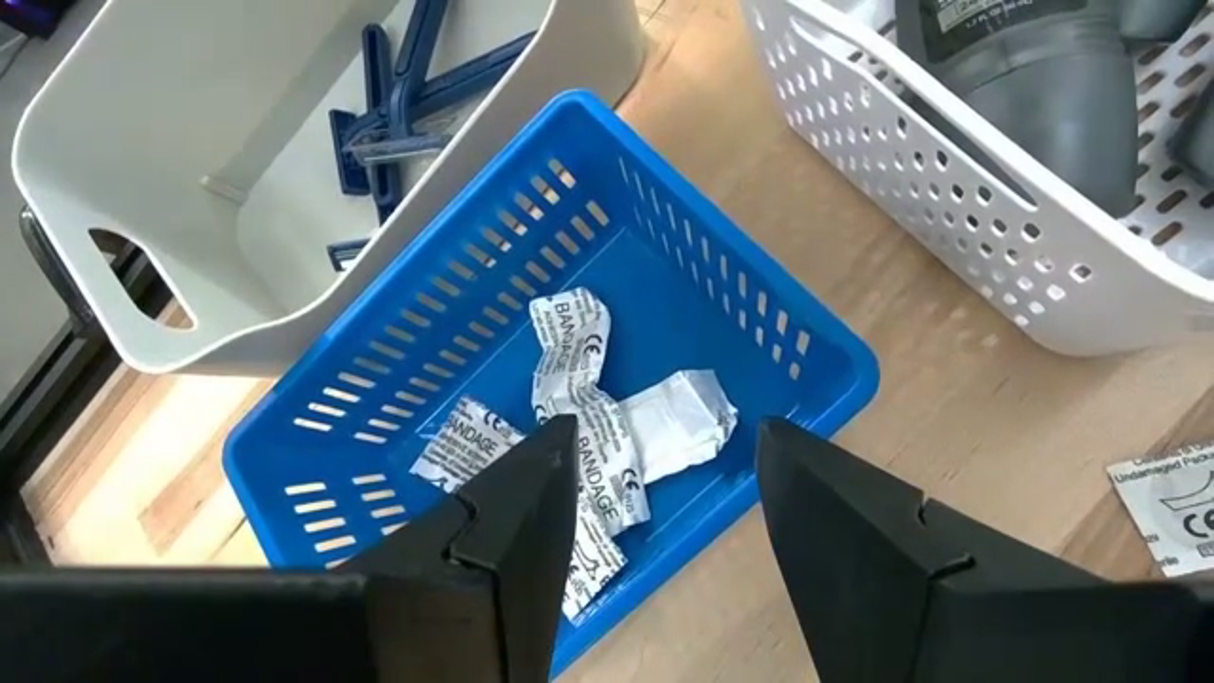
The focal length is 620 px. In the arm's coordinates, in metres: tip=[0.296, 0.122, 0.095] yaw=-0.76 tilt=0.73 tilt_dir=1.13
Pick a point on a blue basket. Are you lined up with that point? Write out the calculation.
Blue basket: pixel (579, 211)
Going straight down, the gripper lands at: (719, 496)
Error right in the image ≈ -0.037 m
Error up in the image ≈ 0.089 m
Image right, in the arm's axes = (cos(yaw), sin(yaw)) = (cos(-0.76), sin(-0.76)) = (0.725, -0.689)
Image up, in the arm's axes = (-sin(yaw), cos(yaw)) = (0.689, 0.725)
Move = error right · image right + error up · image up = -0.037 · (0.725, -0.689) + 0.089 · (0.689, 0.725) = (0.034, 0.090) m
Goal = tip + move = (0.296, 0.122) + (0.034, 0.090) = (0.330, 0.212) m
Distance to move = √(0.034² + 0.090²) = 0.096 m
Lined up (within 0.02 m)? 0.096 ≥ 0.02, so no
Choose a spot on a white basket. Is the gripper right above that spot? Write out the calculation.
White basket: pixel (192, 93)
Going straight down, the gripper lands at: (719, 496)
Error right in the image ≈ -0.193 m
Error up in the image ≈ 0.158 m
Image right, in the arm's axes = (cos(yaw), sin(yaw)) = (cos(-0.76), sin(-0.76)) = (0.725, -0.689)
Image up, in the arm's axes = (-sin(yaw), cos(yaw)) = (0.689, 0.725)
Move = error right · image right + error up · image up = -0.193 · (0.725, -0.689) + 0.158 · (0.689, 0.725) = (-0.031, 0.248) m
Goal = tip + move = (0.296, 0.122) + (-0.031, 0.248) = (0.265, 0.370) m
Distance to move = √((-0.031)² + 0.248²) = 0.250 m
Lined up (within 0.02 m)? 0.250 ≥ 0.02, so no
